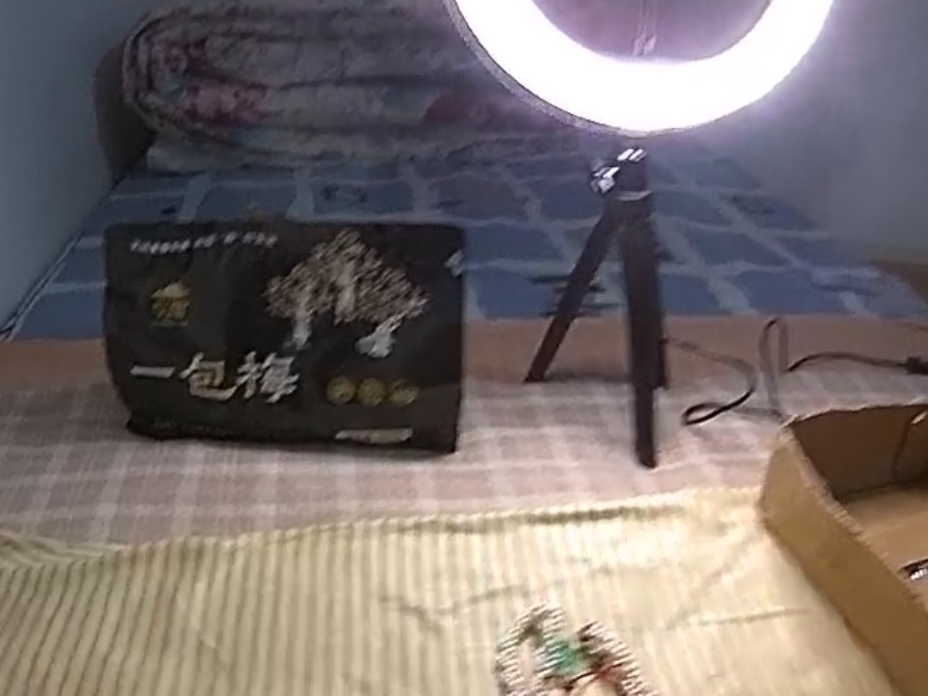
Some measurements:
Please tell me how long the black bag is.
0.23 meters.
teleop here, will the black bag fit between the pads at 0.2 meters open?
Yes.
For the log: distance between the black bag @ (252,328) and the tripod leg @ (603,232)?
0.24 meters.
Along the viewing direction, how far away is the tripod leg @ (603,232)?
0.54 meters.
